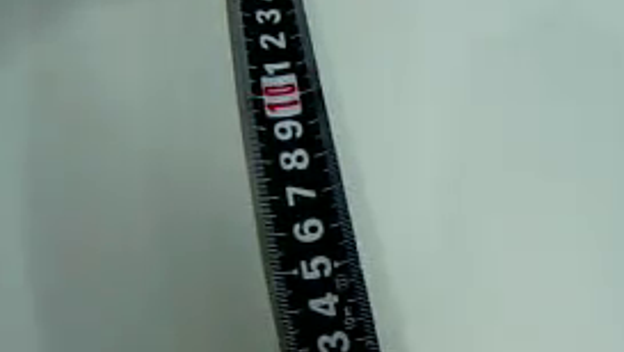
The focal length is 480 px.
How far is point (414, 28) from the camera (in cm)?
15.3
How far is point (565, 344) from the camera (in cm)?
12.9
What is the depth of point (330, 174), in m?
0.129
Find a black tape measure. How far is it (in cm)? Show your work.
Position in the image: (307, 245)
Opposite edges: (252, 174), (334, 156)
Size in the image = √((334 - 252)² + (174 - 156)²) = 84 px
Real size ≈ 2.3 cm
Depth = focal length · real size / size in the image = 480 · 2.3 / 84 = 13.1 cm
